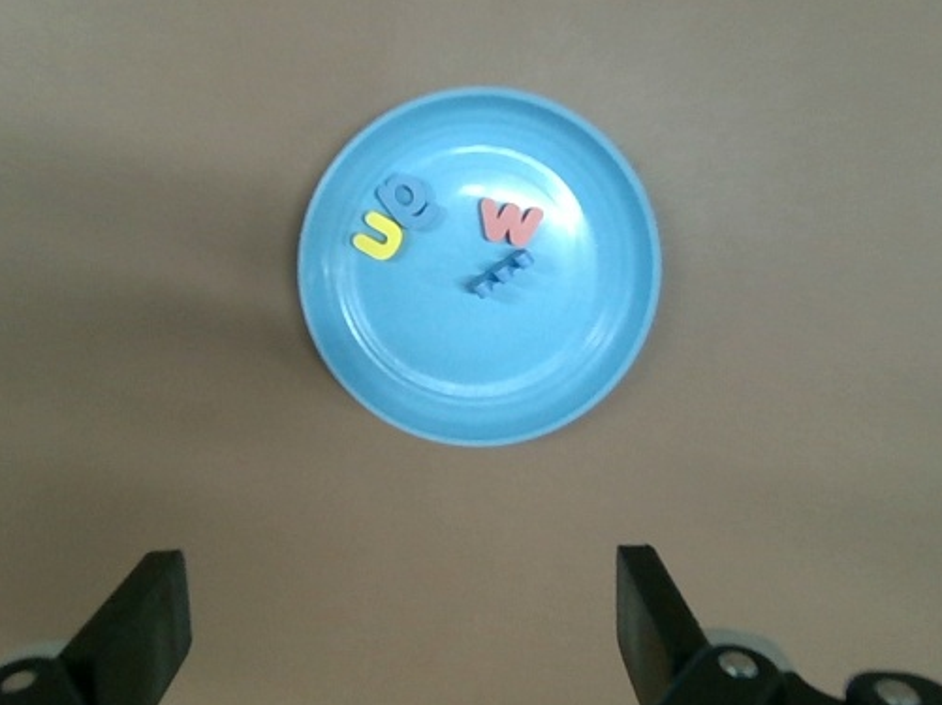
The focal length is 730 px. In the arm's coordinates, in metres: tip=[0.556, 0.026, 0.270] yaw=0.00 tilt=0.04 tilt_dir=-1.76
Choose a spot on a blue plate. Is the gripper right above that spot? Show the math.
Blue plate: pixel (474, 337)
Spot straight below the gripper: (432, 324)
Gap right in the picture ≈ 0.025 m
Gap up in the picture ≈ -0.008 m
Picture right, in the arm's axes = (cos(yaw), sin(yaw)) = (cos(0.00), sin(0.00)) = (1.000, 0.000)
Picture up, in the arm's axes = (-sin(yaw), cos(yaw)) = (0.000, 1.000)
Move = gap right × picture right + gap up × picture up = 0.025 × (1.000, 0.000) + (-0.008) × (0.000, 1.000) = (0.025, -0.008) m
Goal = tip + move = (0.556, 0.026) + (0.025, -0.008) = (0.581, 0.018) m
Length of the move = √(0.025² + (-0.008)²) = 0.026 m
Lined up (within 0.02 m)? 0.026 ≥ 0.02, so no
